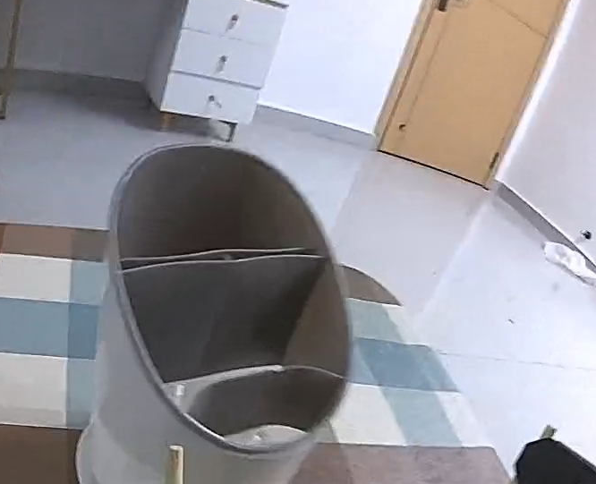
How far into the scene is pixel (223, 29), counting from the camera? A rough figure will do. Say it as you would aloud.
one hundred seventy-seven centimetres
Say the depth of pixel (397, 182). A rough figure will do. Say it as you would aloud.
two hundred forty-seven centimetres
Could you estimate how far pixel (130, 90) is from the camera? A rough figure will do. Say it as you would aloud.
two hundred twenty centimetres
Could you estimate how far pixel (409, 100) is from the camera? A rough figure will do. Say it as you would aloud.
two hundred seventy-six centimetres
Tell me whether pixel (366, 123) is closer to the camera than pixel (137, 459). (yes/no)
no
